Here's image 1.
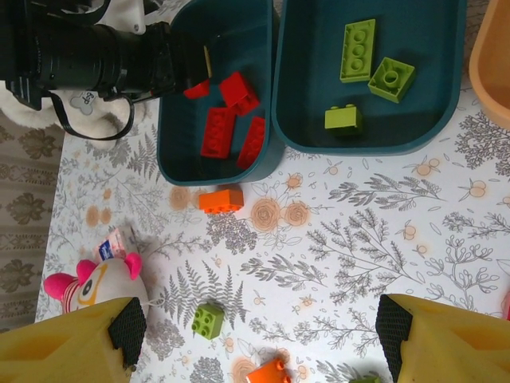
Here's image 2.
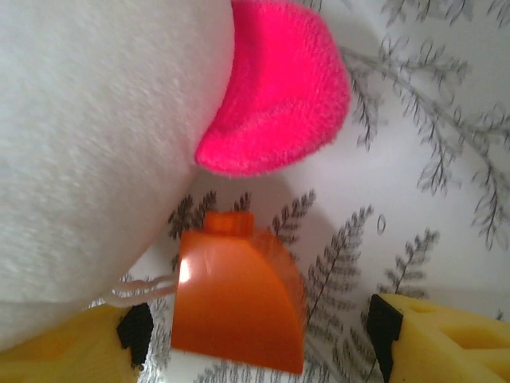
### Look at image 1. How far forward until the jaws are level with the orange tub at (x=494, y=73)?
around 22.3 centimetres

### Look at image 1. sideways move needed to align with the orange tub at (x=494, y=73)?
right by 21.4 centimetres

